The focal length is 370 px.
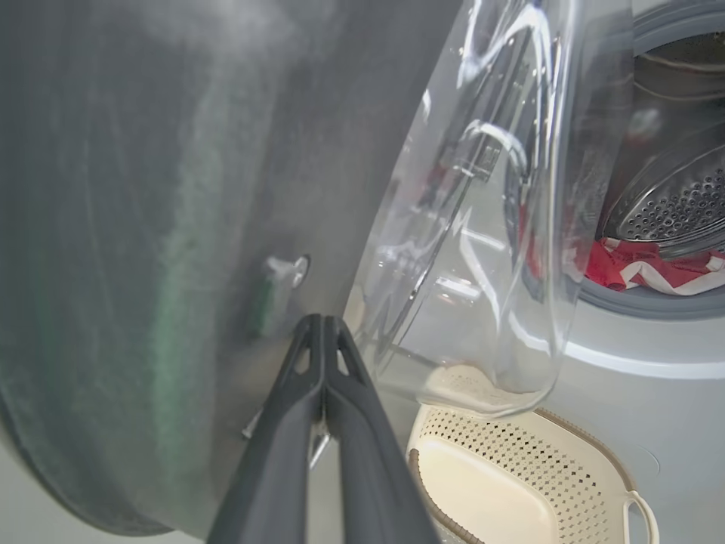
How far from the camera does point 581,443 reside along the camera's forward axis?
50.4 cm

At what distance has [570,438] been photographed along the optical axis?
510 mm

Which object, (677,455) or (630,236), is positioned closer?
(677,455)

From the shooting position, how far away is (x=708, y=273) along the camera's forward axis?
44.0cm

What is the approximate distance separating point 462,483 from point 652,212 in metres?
0.559

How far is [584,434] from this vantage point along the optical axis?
1.635 feet

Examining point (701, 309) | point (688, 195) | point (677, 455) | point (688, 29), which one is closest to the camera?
point (688, 29)

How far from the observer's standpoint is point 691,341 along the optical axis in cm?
44.2

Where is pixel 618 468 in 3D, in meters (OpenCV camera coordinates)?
(0.328, 0.253, 0.475)

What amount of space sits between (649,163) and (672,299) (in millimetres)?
321

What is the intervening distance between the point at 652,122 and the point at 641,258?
0.269 meters

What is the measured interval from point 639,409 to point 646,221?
35.3 cm

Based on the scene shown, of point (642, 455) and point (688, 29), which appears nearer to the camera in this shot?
point (688, 29)

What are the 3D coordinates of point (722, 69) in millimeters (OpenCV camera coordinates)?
(509, -287, 543)

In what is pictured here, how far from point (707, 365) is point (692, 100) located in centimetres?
40.1

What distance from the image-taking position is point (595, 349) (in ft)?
1.627

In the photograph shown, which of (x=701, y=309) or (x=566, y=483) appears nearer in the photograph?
(x=701, y=309)

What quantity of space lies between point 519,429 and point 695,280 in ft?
0.937

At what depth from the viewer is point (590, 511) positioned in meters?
0.487

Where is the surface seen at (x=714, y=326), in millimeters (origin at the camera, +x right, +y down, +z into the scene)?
(394, 61, 425)

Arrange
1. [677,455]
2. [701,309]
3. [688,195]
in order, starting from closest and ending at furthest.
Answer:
[701,309], [677,455], [688,195]

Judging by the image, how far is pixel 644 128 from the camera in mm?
625

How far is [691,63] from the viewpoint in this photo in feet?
1.813
